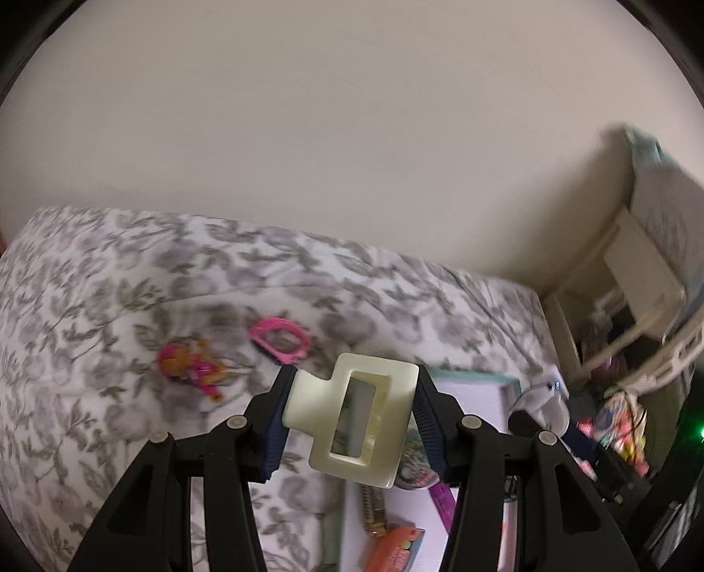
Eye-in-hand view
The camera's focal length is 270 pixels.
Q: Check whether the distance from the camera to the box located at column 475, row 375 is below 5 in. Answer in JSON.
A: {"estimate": false}
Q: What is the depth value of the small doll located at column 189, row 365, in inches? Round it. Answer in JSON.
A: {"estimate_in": 9}
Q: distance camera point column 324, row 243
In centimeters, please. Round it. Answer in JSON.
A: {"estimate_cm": 41}
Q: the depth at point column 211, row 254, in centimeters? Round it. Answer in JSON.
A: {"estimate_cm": 35}
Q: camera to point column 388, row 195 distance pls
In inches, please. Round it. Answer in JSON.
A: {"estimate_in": 15}
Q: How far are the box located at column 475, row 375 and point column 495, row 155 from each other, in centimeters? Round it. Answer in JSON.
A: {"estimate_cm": 31}
